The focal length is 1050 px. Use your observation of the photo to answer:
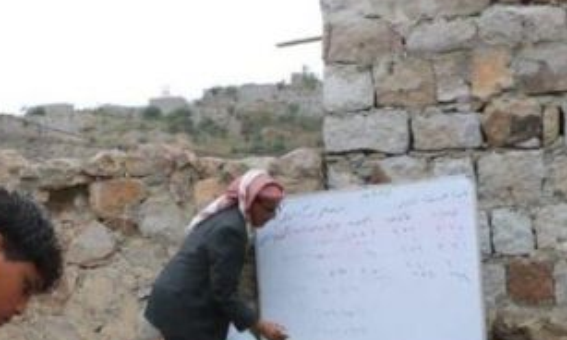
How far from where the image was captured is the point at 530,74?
5.81 m

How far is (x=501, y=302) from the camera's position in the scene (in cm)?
575

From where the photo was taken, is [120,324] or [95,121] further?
[95,121]

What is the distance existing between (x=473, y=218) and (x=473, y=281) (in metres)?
0.32

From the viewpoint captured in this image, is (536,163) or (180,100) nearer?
(536,163)

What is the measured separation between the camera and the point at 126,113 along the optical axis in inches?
1916

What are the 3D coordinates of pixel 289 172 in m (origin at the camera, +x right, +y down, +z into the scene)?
(0.03, 0.02, 6.11)

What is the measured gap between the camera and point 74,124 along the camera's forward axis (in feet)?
148

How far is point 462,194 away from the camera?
536cm

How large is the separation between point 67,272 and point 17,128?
141ft

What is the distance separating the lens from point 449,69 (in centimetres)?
599

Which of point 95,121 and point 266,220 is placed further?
point 95,121

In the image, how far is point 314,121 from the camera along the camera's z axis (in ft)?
132

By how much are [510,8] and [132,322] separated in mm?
2713

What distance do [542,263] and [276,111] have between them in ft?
123

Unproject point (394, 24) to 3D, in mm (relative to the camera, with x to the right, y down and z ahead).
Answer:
(635, -832, 6140)

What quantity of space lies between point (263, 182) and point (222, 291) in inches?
23.6

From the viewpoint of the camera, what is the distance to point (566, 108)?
18.8 feet

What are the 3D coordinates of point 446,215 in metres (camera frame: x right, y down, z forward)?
(0.83, 0.23, 5.39)

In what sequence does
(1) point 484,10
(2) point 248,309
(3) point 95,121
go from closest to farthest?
(2) point 248,309 < (1) point 484,10 < (3) point 95,121

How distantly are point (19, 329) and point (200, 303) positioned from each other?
1383mm

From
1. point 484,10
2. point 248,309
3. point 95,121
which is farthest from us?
point 95,121

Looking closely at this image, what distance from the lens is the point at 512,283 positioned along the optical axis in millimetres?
5747
